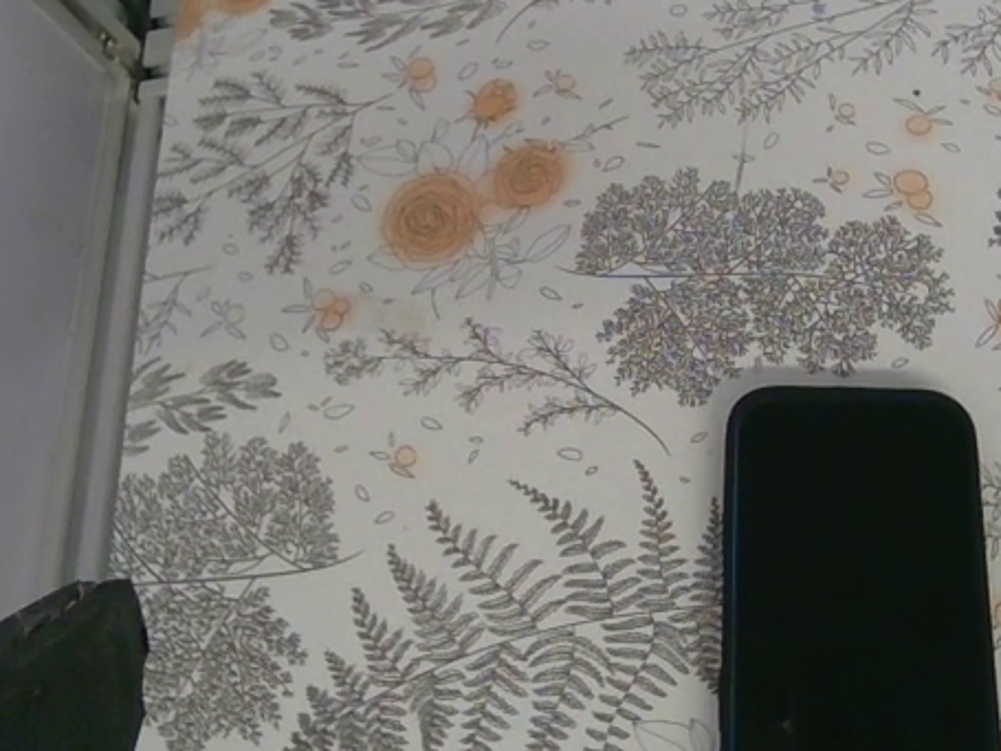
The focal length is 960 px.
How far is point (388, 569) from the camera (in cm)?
31.8
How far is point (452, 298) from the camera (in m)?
0.354
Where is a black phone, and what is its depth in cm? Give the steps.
Position in the image: (861, 730)
Edges: (724, 602), (986, 602)
Span in pixels = 986 − 724 = 262 px
Actual span ≈ 7.5 cm
Depth = focal length × actual span ÷ span in pixels = 960 × 7.5 ÷ 262 = 27.5 cm
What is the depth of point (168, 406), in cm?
35.7
